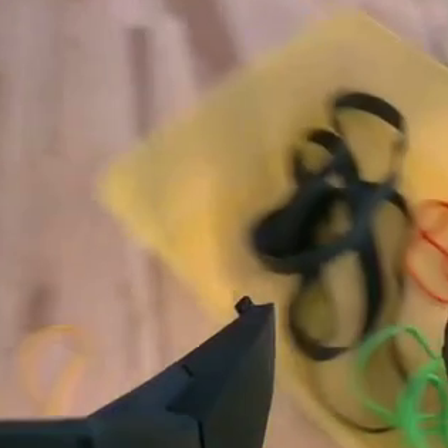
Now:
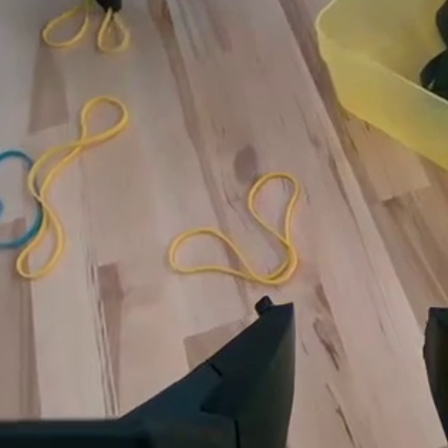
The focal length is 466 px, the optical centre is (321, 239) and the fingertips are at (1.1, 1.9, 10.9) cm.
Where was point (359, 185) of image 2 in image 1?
[157, 355]
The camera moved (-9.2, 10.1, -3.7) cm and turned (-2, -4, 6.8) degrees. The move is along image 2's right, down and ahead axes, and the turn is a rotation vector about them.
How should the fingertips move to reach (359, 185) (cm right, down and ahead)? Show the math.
Same point in image 1: (157, 355)
Lens distortion: small
Corrected for the turn = (157, 355) rotated by (2, 4, -6.8) degrees = (207, 352)
Shift in y = 352 - 185 = 167 px
Pixels from centre = 352 - 239 = 113 px
Depth = (focal length * move down - pixels from centre * move ahead) / shift = (466 * 10.1 - 113 * (-3.7)) / 167 = (4706.6 - (-418.1)) / 167 = 5124.7 / 167 = 30.7 cm
Right of the camera = (x - centre x) * depth / focal length = (359 - 321) * 30.7 / 466 = 2.5 cm
Down from the camera = (y - centre y) * depth / focal length = (185 - 239) * 30.7 / 466 = -3.6 cm
From the fingertips = (right, down, depth) - fingertips = (2.5, -3.6, 30.7) - (1.1, 1.9, 10.9) = (1.4, -5.5, 19.8) cm
Between the fingers? no
